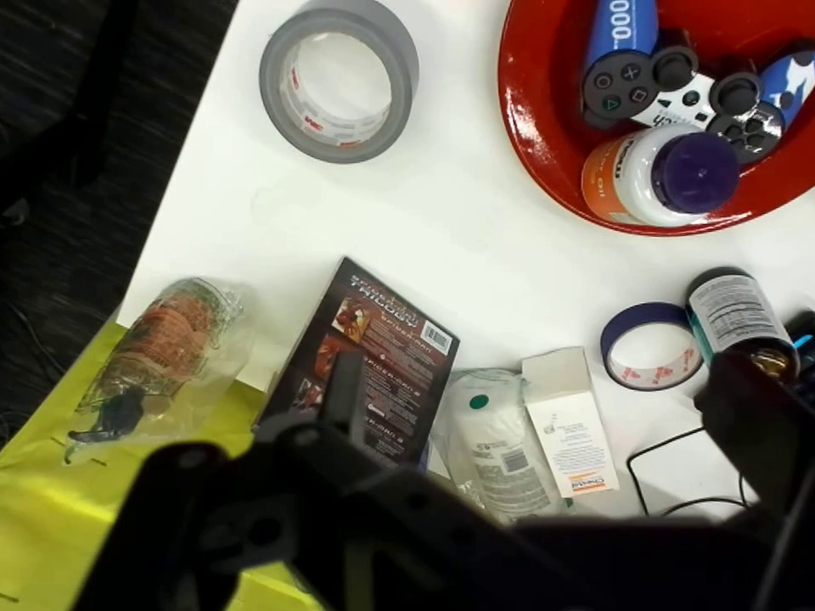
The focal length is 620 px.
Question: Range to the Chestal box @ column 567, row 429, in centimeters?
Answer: That's 56.8 centimeters.

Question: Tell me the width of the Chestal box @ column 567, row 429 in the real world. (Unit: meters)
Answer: I'd say 0.061 meters.

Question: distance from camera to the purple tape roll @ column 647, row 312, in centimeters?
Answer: I'd say 55.0 centimeters.

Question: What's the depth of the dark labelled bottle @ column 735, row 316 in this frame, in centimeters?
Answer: 46.6 centimeters from the camera.

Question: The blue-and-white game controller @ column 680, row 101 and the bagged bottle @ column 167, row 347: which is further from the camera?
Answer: The bagged bottle is deeper.

